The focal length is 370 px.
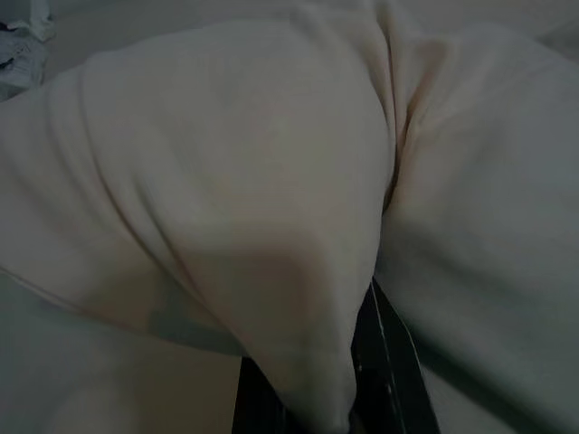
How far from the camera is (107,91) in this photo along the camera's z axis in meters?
0.08

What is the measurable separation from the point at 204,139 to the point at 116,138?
19mm

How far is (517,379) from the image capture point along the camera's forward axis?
0.230 ft

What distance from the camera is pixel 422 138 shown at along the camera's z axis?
101 millimetres

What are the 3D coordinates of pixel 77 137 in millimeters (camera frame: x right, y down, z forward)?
(-46, -17, 78)

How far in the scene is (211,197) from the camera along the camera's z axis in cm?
6.8

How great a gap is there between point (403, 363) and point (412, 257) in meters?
0.03

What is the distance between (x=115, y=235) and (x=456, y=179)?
0.08 meters

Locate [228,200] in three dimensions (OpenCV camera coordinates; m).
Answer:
(-0.012, -0.003, 0.067)

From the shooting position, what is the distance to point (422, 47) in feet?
0.35

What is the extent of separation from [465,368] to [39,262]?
9.1 cm

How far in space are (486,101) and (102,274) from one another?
107 mm

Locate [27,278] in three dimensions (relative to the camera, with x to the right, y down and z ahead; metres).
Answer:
(-0.055, 0.013, 0.076)

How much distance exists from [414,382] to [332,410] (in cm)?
1.5

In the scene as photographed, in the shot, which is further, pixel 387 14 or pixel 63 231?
pixel 387 14

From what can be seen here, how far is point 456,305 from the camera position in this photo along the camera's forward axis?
0.261 feet

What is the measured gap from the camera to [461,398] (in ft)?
0.25

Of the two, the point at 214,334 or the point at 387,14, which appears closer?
the point at 214,334

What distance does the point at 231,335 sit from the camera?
69 millimetres

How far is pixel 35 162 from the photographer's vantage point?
0.08m
